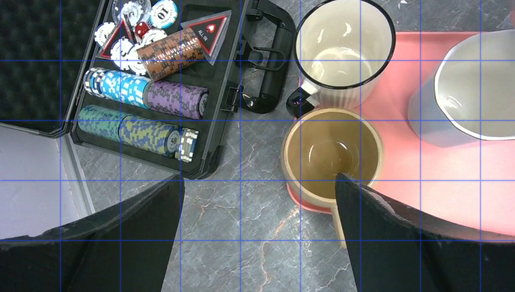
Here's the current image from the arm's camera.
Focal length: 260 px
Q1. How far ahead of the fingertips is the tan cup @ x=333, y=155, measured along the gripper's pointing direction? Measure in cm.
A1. 10.8

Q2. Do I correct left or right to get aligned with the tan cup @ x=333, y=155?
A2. right

